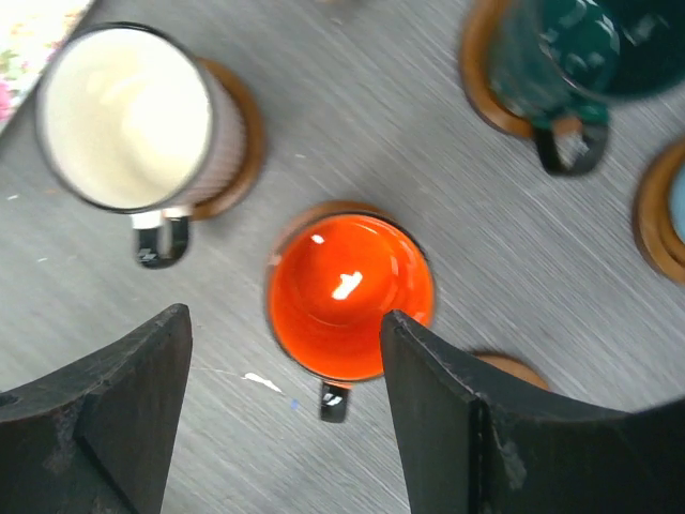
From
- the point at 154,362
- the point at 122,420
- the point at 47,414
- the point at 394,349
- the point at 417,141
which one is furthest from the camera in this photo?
the point at 417,141

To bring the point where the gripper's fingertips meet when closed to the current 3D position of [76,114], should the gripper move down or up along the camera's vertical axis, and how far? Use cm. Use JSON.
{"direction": "up", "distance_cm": 9.3}

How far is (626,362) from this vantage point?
34.3cm

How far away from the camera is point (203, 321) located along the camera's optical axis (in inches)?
12.98

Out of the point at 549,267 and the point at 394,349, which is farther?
the point at 549,267

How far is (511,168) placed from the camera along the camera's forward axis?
32.3 cm

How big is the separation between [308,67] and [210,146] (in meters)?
0.126

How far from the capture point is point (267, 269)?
326mm

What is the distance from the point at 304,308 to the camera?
12.22 inches

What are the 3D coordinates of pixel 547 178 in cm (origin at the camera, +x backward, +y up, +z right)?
(-32.4, 5.2, 13.6)

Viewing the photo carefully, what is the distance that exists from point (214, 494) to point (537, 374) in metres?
0.258

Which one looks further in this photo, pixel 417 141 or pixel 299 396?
pixel 299 396

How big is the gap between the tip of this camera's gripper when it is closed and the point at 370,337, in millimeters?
142

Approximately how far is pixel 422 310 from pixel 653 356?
20.5 cm

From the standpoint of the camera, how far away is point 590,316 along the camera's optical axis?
0.338m

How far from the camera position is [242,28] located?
0.305 meters

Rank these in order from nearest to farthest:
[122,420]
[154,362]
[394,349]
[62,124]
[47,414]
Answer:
[47,414], [122,420], [154,362], [394,349], [62,124]

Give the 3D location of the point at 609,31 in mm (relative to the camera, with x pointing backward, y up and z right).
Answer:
(-294, 135, 159)

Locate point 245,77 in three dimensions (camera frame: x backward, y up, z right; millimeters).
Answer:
(-309, 121, -66)

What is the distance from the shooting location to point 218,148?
0.755 feet

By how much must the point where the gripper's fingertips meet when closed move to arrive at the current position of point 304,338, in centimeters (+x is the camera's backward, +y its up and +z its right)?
(-11.1, -2.6, -0.3)

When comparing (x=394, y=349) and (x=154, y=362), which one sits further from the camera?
(x=394, y=349)

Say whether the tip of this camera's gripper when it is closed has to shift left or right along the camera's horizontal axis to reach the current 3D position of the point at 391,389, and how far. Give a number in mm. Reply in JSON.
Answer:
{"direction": "right", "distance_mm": 33}

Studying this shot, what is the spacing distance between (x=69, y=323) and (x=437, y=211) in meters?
0.281

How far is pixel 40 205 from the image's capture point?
31.4cm

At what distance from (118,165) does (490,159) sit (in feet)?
0.770

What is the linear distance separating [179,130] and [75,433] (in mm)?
225
